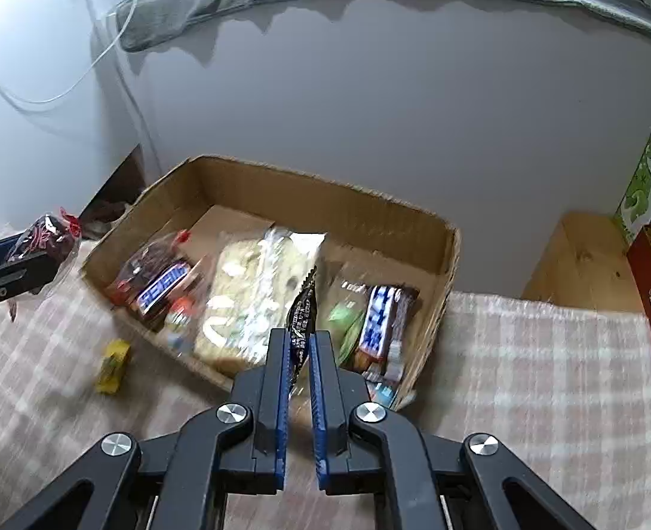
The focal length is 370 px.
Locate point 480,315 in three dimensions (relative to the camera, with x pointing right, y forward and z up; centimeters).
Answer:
(12.4, 27.3, -4.1)

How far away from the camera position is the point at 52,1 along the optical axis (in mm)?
388

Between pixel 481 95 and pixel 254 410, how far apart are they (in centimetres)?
62.0

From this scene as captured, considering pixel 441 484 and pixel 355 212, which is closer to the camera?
pixel 441 484

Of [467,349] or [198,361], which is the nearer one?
[198,361]

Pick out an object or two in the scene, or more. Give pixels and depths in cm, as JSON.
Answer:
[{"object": "black packet", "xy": [303, 309], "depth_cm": 15.3}, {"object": "plaid cloth", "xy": [549, 366], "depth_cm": 23.8}]

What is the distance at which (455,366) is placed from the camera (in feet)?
0.82

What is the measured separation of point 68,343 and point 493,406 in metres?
0.36

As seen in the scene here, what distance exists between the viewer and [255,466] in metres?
0.07

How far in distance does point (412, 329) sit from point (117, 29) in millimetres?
719

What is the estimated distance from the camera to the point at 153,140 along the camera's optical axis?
0.74m

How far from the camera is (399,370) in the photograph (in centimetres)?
23.0

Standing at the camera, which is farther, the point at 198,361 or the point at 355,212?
the point at 355,212

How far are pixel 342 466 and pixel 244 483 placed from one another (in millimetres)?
21

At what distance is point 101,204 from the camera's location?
30.76 inches

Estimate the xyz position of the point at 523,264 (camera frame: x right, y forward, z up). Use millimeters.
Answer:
(488, 813, -3)

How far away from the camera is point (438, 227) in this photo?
0.26 m

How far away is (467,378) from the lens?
0.794 feet
